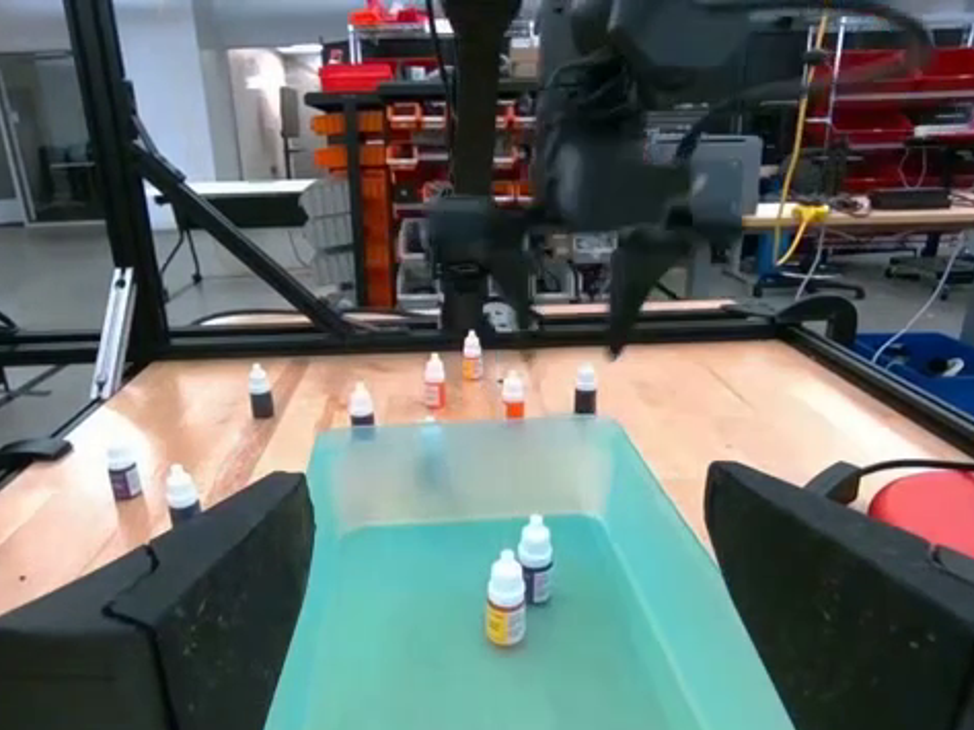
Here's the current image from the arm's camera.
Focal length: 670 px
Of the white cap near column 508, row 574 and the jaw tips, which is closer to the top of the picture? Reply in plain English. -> The jaw tips are closer to the top edge than the white cap near column 508, row 574.
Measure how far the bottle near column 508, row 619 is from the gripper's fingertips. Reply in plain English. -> roughly 23.4 centimetres
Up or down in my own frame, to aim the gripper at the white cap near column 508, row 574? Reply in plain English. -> It's down in the gripper's frame.
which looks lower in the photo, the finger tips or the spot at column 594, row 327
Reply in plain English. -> In the photo, the finger tips appear lower than the spot at column 594, row 327.
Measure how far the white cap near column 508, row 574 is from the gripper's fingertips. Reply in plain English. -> roughly 22.0 centimetres
